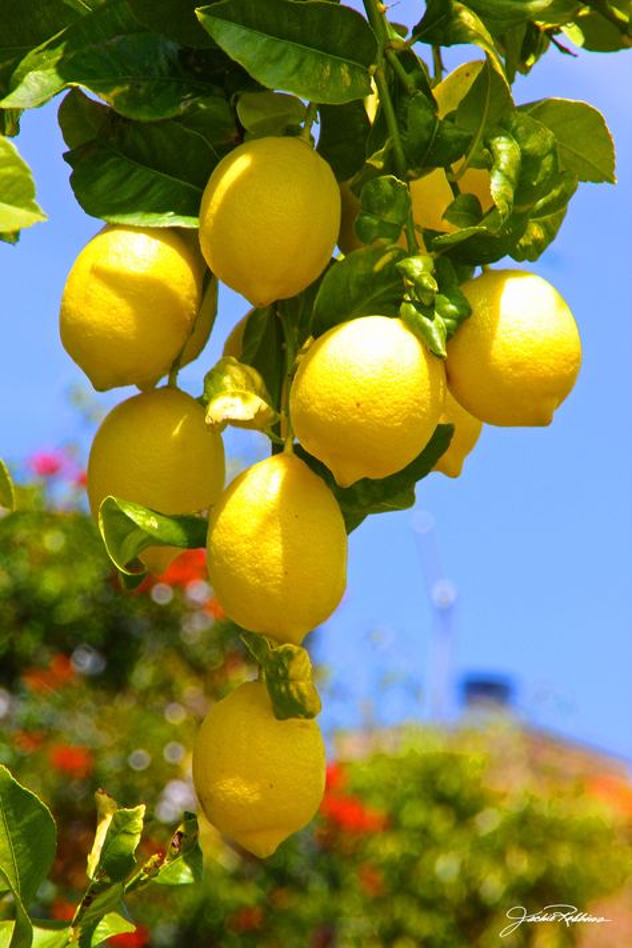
- is the lemon at 278,550 over 10 cm wide
(Y/N)
- N
- The lemon cluster width? No need to be exact. Use a full sentence.
- Measured across, the lemon cluster comes to 21 cm.
- How long is it, the lemon cluster? No need to be exact. Use a full sentence.
- Lengthwise, the lemon cluster comes in at around 32 cm.
